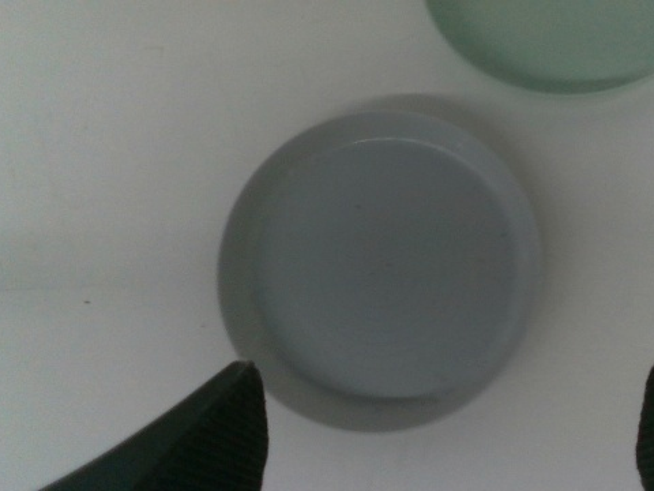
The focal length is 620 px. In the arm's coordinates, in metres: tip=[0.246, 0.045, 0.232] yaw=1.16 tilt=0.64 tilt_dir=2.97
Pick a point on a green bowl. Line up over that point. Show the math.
Green bowl: at (577, 41)
Where the gripper would land: (505, 412)
Error right in the image ≈ 0.048 m
Error up in the image ≈ 0.217 m
Image right, in the arm's axes = (cos(yaw), sin(yaw)) = (cos(1.16), sin(1.16)) = (0.399, 0.917)
Image up, in the arm's axes = (-sin(yaw), cos(yaw)) = (-0.917, 0.399)
Move = error right × image right + error up × image up = 0.048 × (0.399, 0.917) + 0.217 × (-0.917, 0.399) = (-0.180, 0.131) m
New position = tip + move = (0.246, 0.045) + (-0.180, 0.131) = (0.066, 0.176) m
Length of the move = √((-0.180)² + 0.131²) = 0.223 m
Lined up before the move (within 0.02 m)? 0.223 ≥ 0.02, so no
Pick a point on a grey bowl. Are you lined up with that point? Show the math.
Grey bowl: at (379, 266)
Where the gripper would land: (505, 412)
Error right in the image ≈ -0.070 m
Error up in the image ≈ 0.081 m
Image right, in the arm's axes = (cos(yaw), sin(yaw)) = (cos(1.16), sin(1.16)) = (0.399, 0.917)
Image up, in the arm's axes = (-sin(yaw), cos(yaw)) = (-0.917, 0.399)
Move = error right × image right + error up × image up = -0.070 × (0.399, 0.917) + 0.081 × (-0.917, 0.399) = (-0.102, -0.032) m
New position = tip + move = (0.246, 0.045) + (-0.102, -0.032) = (0.144, 0.013) m
Length of the move = √((-0.102)² + (-0.032)²) = 0.107 m
Lined up (within 0.02 m)? 0.107 ≥ 0.02, so no
